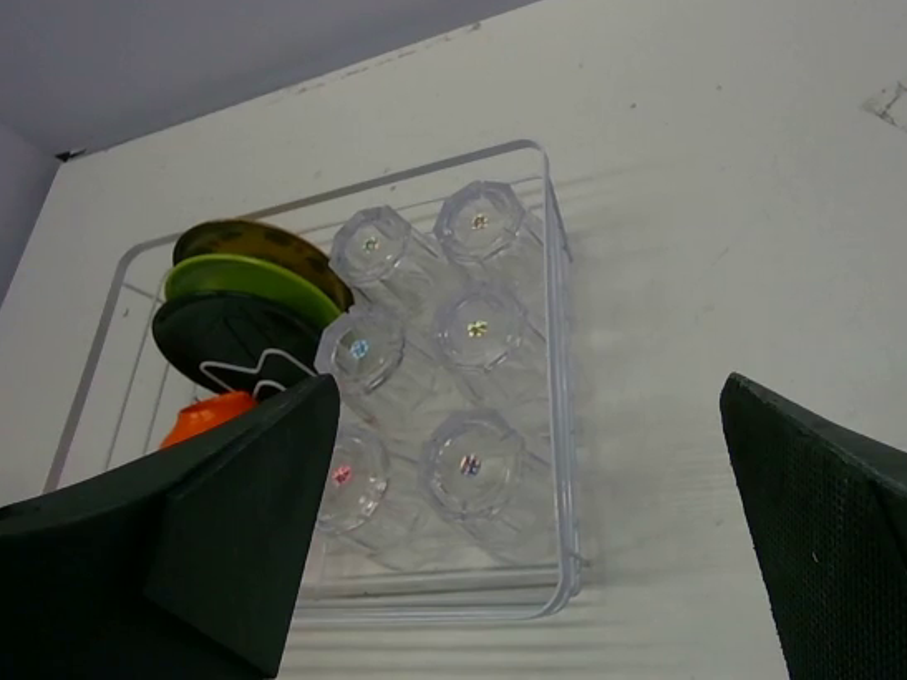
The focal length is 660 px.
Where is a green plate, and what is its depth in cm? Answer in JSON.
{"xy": [209, 272], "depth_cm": 47.3}
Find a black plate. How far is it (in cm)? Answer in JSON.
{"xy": [203, 327], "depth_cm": 48.6}
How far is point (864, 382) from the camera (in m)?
0.416
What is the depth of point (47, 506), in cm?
7.6
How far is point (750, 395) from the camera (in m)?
0.134
